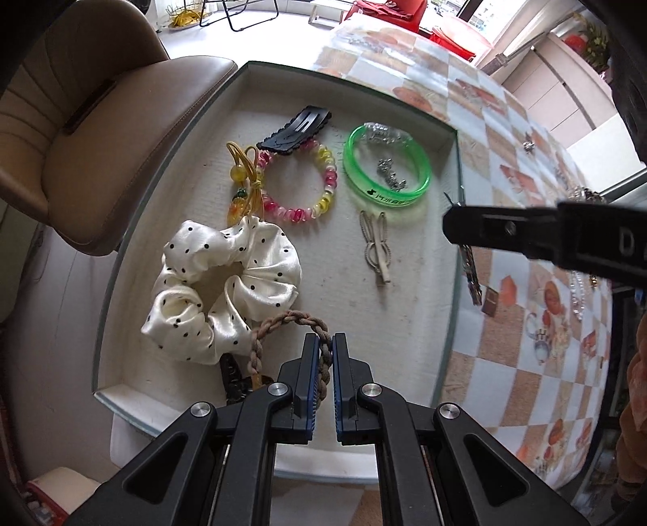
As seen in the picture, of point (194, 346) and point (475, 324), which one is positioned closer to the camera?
point (194, 346)

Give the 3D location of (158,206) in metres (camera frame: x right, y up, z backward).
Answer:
(-0.111, 0.047, -0.134)

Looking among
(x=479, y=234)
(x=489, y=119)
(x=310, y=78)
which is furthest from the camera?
(x=489, y=119)

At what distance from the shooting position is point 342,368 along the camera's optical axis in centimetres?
9.2

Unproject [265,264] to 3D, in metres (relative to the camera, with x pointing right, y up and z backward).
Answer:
(-0.036, 0.008, -0.144)

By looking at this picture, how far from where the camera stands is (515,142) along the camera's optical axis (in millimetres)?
268

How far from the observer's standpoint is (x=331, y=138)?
0.188m

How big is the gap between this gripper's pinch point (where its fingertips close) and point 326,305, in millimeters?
35

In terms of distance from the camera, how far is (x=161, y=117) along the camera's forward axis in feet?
0.979

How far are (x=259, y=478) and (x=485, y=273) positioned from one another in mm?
231

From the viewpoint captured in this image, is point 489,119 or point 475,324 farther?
point 489,119

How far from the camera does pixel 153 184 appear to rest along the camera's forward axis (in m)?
0.125

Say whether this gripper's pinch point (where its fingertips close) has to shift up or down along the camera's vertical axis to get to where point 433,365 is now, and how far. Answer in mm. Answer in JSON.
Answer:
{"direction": "down", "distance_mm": 24}

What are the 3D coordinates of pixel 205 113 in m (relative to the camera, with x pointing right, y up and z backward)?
(-0.092, 0.125, -0.145)

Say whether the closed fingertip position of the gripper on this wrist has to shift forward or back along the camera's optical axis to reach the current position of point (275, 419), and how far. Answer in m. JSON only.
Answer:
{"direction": "back", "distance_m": 0.062}

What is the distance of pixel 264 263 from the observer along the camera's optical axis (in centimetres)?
14.4

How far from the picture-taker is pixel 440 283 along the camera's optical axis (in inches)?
6.74

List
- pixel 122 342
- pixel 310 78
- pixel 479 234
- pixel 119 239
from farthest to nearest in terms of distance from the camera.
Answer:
pixel 119 239 → pixel 310 78 → pixel 122 342 → pixel 479 234

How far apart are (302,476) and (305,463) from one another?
1.5 cm

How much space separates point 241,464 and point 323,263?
133 mm

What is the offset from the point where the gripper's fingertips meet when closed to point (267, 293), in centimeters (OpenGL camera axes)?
(-3.2, 2.6, -0.4)

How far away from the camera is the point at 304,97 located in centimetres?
18.9

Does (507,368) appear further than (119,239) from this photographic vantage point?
No

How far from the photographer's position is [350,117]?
0.198 meters

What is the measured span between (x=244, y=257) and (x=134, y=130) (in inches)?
16.00

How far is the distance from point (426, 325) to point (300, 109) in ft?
0.696

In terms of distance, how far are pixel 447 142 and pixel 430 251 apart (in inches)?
4.60
